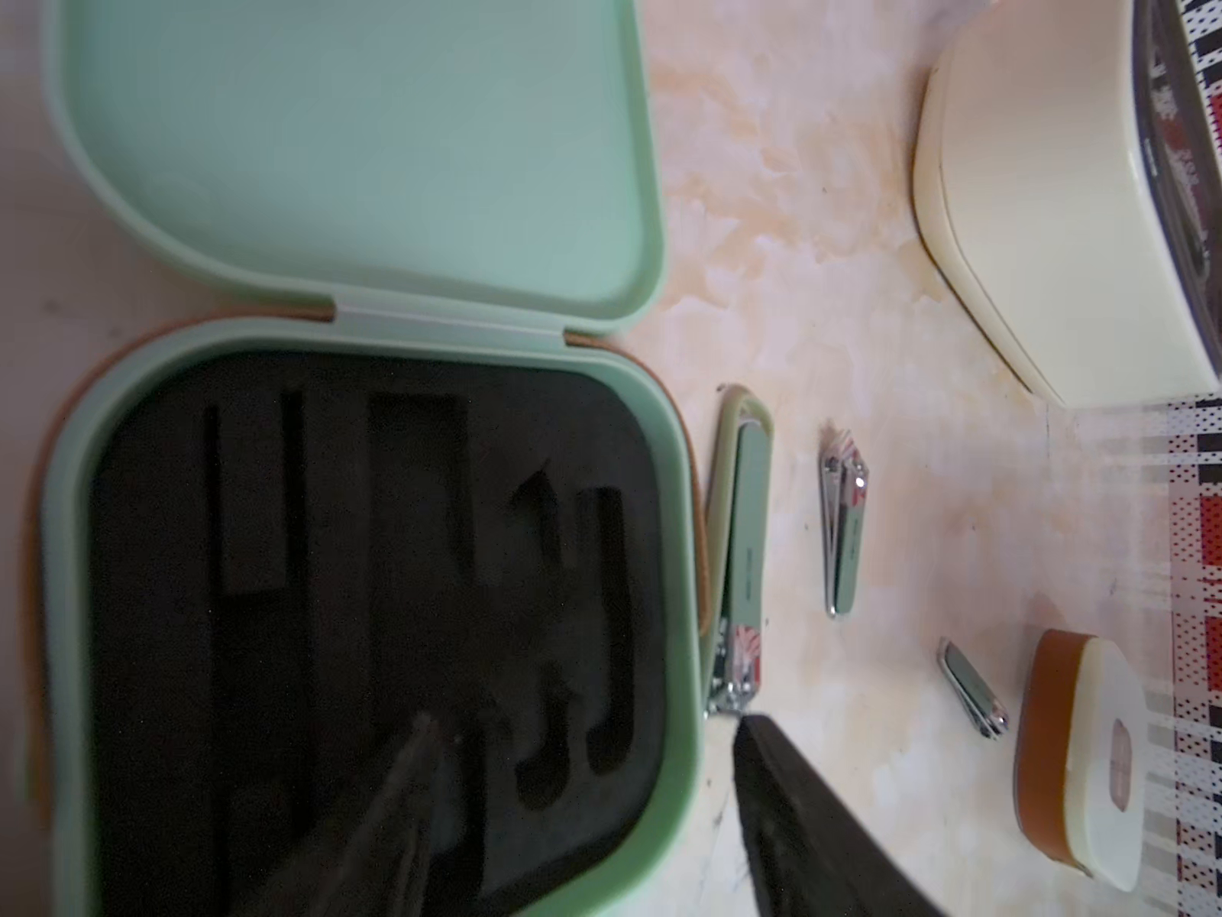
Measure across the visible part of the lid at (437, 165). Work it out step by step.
Physical size ≈ 11.3 cm
Endpoints: (76, 165), (654, 165)
Size in pixels = 654 - 76 = 578 px
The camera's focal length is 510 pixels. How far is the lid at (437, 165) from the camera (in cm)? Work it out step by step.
Depth = focal length * physical size / size in pixels = 510 * 11.3 / 578 = 10.0 cm
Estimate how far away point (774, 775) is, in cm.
7.7
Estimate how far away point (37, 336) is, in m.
0.073
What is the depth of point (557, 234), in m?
0.118
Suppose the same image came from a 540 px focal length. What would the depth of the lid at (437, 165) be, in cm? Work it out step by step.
Depth = focal length * physical size / size in pixels = 540 * 11.3 / 578 = 10.6 cm
